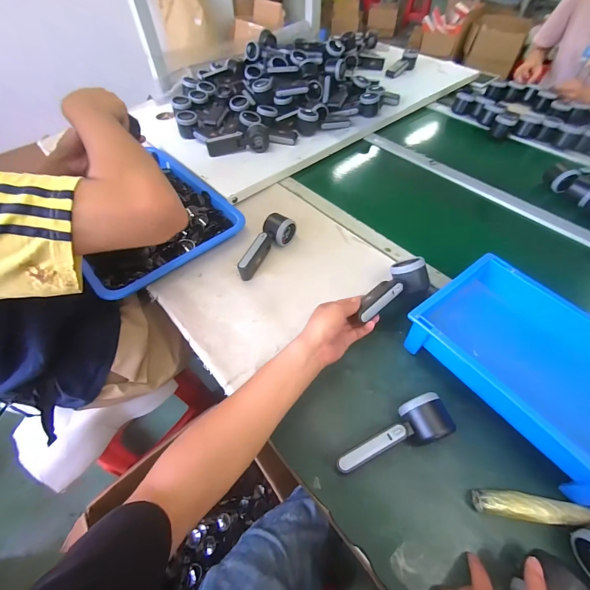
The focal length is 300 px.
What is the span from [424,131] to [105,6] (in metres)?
1.132

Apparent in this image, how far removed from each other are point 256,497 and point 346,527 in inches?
23.35

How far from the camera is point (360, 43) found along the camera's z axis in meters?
1.195

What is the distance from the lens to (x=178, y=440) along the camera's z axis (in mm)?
344

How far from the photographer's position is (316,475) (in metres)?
0.402

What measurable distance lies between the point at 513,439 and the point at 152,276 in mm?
645

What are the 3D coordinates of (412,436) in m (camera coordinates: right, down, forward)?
(0.159, 0.190, 0.406)

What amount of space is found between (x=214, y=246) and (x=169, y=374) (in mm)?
324

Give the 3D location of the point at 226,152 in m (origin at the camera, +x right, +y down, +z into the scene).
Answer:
(-0.183, -0.380, 0.798)

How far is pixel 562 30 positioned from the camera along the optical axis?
1.086 meters

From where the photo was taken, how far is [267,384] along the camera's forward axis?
383 mm

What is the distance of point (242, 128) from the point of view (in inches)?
32.42

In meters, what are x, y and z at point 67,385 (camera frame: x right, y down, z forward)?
(-0.435, 0.172, 0.581)

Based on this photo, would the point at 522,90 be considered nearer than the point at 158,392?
No

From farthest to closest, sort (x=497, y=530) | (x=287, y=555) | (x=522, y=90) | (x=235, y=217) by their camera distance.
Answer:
(x=522, y=90), (x=235, y=217), (x=287, y=555), (x=497, y=530)

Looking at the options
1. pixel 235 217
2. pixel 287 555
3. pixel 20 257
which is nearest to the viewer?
pixel 20 257

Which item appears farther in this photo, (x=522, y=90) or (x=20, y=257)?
(x=522, y=90)

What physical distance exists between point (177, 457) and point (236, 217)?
0.485 metres

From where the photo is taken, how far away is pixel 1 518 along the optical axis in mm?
915

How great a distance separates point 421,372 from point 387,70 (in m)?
1.152

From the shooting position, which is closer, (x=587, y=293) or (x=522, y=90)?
(x=587, y=293)

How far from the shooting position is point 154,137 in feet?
2.853

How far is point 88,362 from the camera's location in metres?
0.593
